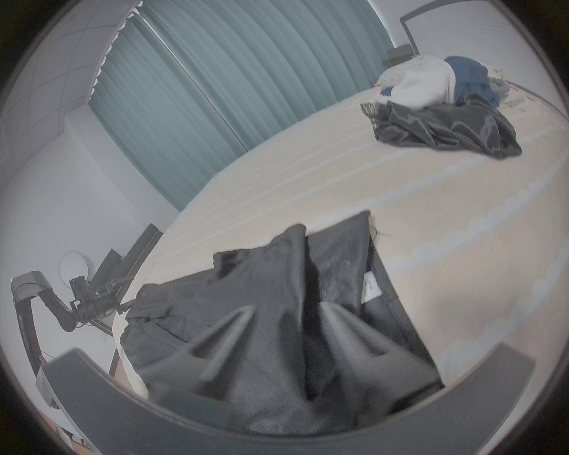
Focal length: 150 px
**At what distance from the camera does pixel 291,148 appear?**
0.502 m

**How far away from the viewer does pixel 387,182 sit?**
0.161 m

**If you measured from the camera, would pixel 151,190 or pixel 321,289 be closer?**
Pixel 321,289

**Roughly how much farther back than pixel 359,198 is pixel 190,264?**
0.144 m

